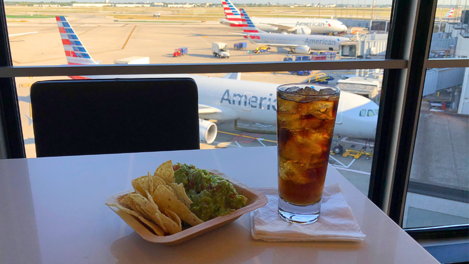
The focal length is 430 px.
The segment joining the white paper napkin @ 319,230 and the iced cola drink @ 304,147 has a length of 3.7 in.
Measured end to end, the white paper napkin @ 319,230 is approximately 4.7 in.
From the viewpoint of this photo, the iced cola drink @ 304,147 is 18.7 in away.
